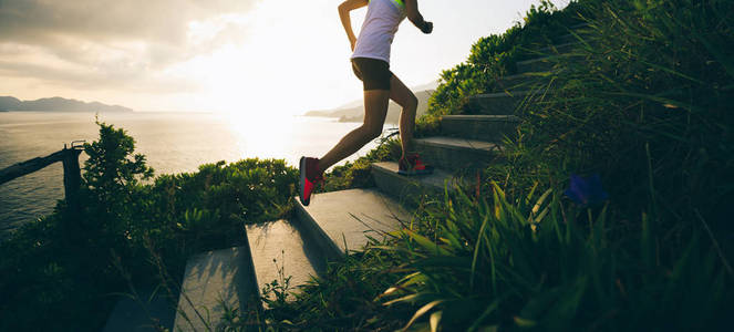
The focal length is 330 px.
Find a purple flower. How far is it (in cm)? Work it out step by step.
Location: (586, 190)
Opposite edges: (570, 186), (608, 196)
Size in pixels = √((608 − 570)² + (196 − 186)²) = 39 px
Real size ≈ 7.7 cm
Depth = focal length × real size ÷ size in pixels = 330 × 7.7 ÷ 39 = 65.2 cm
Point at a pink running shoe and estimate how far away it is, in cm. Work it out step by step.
Location: (308, 178)
Opposite edges: (305, 205), (312, 158)
Size in pixels = √((312 − 305)² + (205 − 158)²) = 48 px
Real size ≈ 22.9 cm
Depth = focal length × real size ÷ size in pixels = 330 × 22.9 ÷ 48 = 157.4 cm
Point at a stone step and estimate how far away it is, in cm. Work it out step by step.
Location: (350, 219)
Opposite edges: (302, 225), (407, 214)
Size in pixels = √((407 − 302)² + (225 − 214)²) = 106 px
Real size ≈ 47.8 cm
Depth = focal length × real size ÷ size in pixels = 330 × 47.8 ÷ 106 = 148.8 cm
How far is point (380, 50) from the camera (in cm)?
153.6
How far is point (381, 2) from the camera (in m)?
1.573
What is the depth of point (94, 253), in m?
1.546
